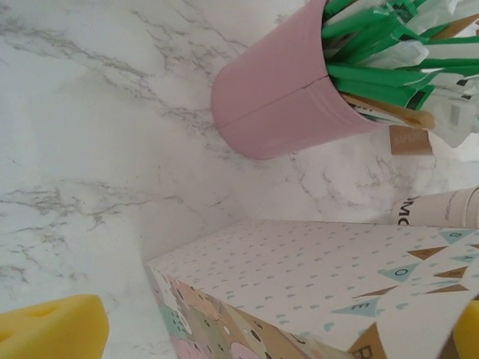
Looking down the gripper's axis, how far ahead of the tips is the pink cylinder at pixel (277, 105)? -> around 19 cm
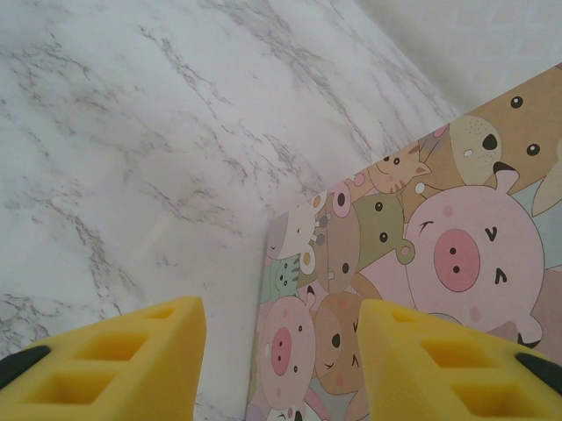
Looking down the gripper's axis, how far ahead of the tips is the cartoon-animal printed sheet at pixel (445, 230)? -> around 6 cm
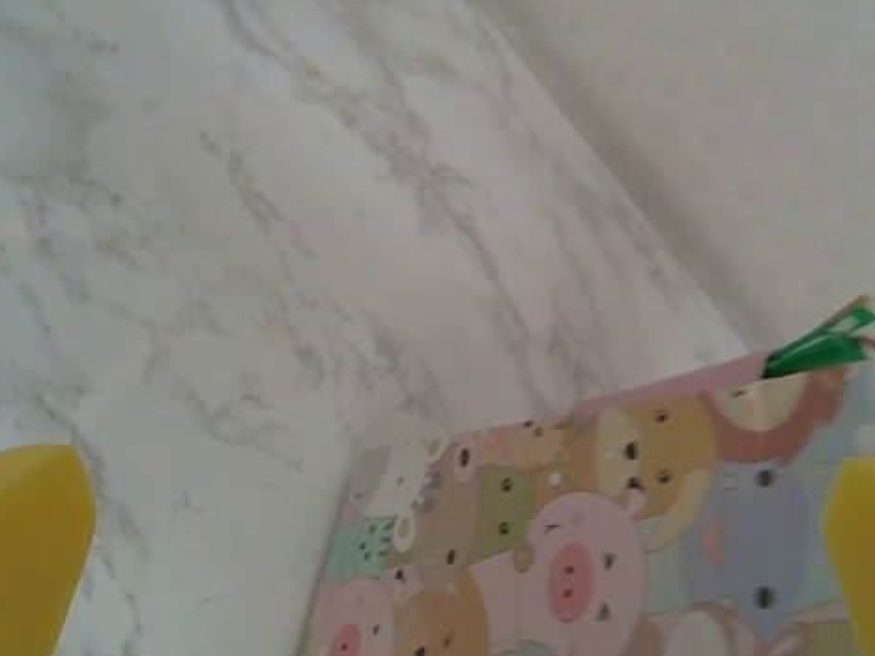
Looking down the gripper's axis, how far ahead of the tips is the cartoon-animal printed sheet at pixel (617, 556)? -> around 10 cm
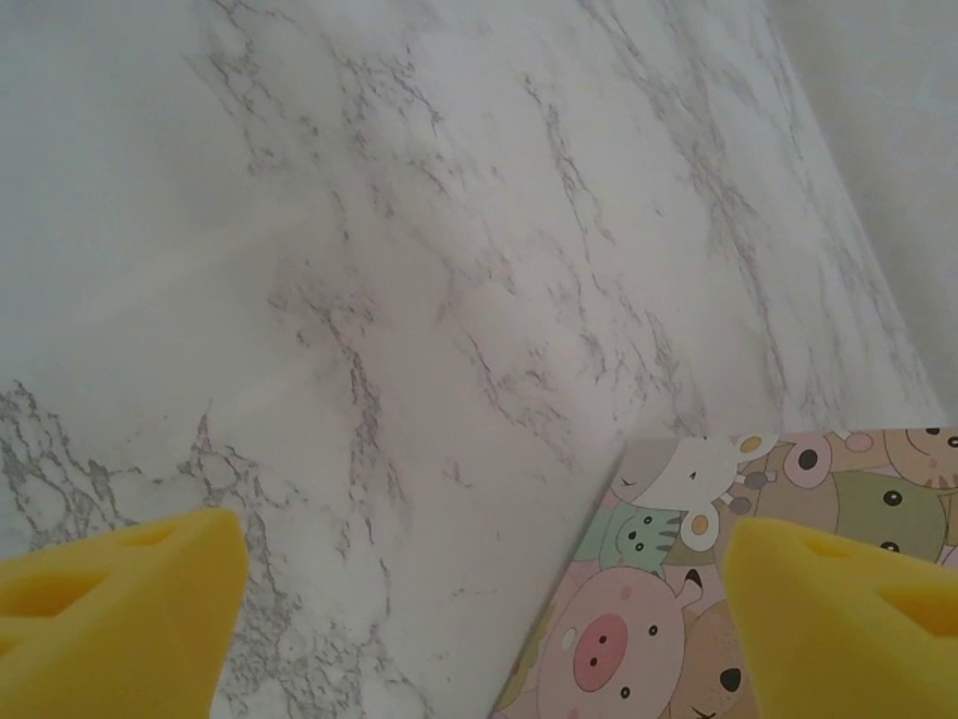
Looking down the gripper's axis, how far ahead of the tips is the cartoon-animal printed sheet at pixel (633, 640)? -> around 7 cm
